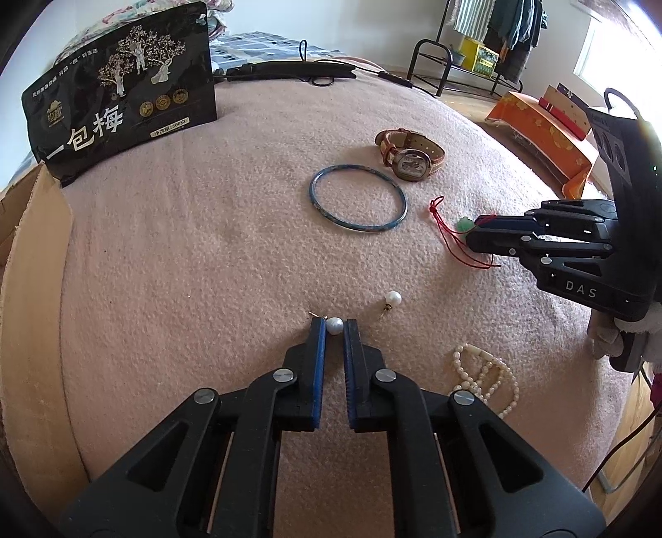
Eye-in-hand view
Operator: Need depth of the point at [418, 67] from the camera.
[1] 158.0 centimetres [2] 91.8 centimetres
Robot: [1] 158.0 centimetres
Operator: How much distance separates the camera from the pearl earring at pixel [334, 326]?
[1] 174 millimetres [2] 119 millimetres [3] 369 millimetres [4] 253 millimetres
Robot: [2] 119 millimetres
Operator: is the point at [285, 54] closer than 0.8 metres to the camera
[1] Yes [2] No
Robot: [1] Yes
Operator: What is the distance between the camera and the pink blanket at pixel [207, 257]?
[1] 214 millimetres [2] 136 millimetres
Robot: [2] 136 millimetres
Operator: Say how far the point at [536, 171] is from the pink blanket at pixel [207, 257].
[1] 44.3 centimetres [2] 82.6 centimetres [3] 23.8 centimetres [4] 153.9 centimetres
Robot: [4] 153.9 centimetres
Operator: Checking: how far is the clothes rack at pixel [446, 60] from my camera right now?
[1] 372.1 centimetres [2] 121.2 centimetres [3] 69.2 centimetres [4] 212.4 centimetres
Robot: [2] 121.2 centimetres
